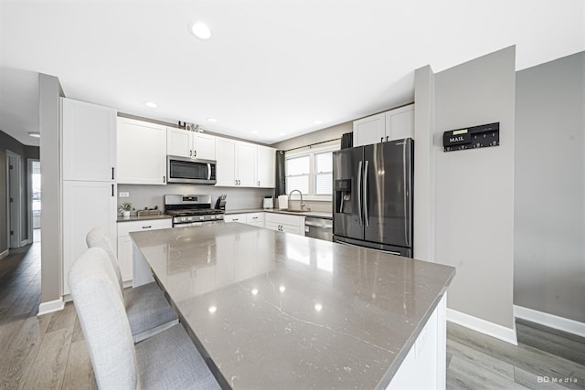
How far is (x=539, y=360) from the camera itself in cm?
167

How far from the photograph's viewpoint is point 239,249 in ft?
4.37

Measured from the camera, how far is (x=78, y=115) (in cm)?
256

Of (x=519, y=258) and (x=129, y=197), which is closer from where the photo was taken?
(x=519, y=258)

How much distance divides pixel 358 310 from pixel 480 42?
2.39 metres

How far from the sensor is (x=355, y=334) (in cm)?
55

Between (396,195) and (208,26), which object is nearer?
(208,26)

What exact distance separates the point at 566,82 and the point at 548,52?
35 centimetres

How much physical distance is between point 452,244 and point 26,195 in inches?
338

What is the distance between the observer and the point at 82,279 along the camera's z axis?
62 centimetres

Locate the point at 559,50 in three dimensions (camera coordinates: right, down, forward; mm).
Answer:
(2334, -1261, 1910)

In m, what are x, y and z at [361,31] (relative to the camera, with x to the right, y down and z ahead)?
(0.53, -1.26, 1.68)

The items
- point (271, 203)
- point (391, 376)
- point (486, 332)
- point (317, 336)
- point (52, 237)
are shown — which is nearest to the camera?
point (391, 376)

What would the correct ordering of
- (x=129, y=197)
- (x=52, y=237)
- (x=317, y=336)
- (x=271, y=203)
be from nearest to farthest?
(x=317, y=336) → (x=52, y=237) → (x=129, y=197) → (x=271, y=203)

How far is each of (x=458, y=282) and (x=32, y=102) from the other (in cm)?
552

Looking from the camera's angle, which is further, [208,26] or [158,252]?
[208,26]

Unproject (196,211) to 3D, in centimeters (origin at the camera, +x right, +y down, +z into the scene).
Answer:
(-159, 27, 365)

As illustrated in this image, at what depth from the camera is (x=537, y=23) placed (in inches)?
63.2

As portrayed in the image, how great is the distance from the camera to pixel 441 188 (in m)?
2.25

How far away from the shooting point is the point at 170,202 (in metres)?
3.80

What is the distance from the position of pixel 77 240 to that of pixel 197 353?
272cm

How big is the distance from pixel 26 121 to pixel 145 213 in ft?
8.74

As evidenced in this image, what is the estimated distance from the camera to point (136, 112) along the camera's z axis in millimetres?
3312
